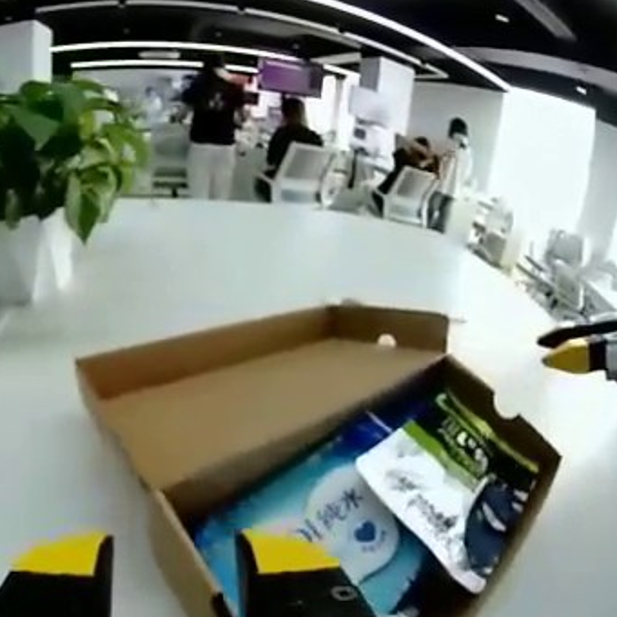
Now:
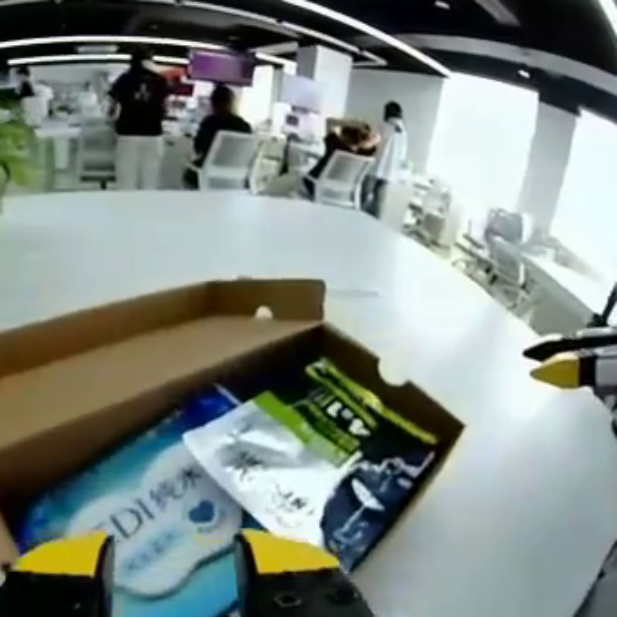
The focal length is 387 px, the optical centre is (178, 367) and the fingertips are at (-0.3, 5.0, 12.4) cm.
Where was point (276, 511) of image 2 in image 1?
[433, 530]
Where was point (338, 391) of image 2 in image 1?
[462, 421]
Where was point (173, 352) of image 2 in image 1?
[319, 377]
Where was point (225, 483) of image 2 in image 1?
[394, 506]
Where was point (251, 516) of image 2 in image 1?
[415, 535]
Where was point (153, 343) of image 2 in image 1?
[288, 366]
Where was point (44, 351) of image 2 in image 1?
[180, 365]
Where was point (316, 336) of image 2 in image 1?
[441, 368]
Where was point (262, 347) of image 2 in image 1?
[403, 377]
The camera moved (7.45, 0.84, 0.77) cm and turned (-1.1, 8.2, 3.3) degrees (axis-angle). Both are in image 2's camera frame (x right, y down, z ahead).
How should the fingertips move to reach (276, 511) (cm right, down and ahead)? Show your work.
Match in image 1: (433, 530)
Lens distortion: too large to triangulate
Estimated depth ≈ 18.6 cm
Right of the camera ≈ 5.1 cm
Down from the camera ≈ 7.4 cm
Offset = (right, down, depth) - fingertips = (5.1, 7.4, 18.6) - (-0.3, 5.0, 12.4) = (5.4, 2.4, 6.2) cm
Between the fingers? no
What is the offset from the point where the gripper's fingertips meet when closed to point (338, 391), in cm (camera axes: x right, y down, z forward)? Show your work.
Match in image 1: (462, 421)
Lens distortion: too large to triangulate
Estimated depth ≈ 27.3 cm
Right of the camera ≈ 12.0 cm
Down from the camera ≈ 1.8 cm
Offset = (right, down, depth) - fingertips = (12.0, 1.8, 27.3) - (-0.3, 5.0, 12.4) = (12.3, -3.2, 14.9) cm
Between the fingers? no
